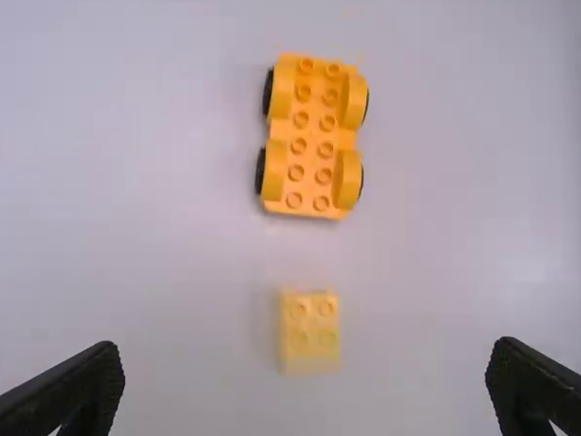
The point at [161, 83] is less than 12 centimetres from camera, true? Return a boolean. False
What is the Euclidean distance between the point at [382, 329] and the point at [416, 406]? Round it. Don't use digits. Six centimetres.
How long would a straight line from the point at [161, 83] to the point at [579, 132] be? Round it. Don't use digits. Thirty centimetres.
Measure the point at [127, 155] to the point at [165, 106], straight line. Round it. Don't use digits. Four centimetres.
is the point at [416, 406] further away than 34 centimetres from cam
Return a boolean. False
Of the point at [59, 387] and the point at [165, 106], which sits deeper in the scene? The point at [165, 106].
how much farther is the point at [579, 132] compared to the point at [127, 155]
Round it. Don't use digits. Six centimetres.
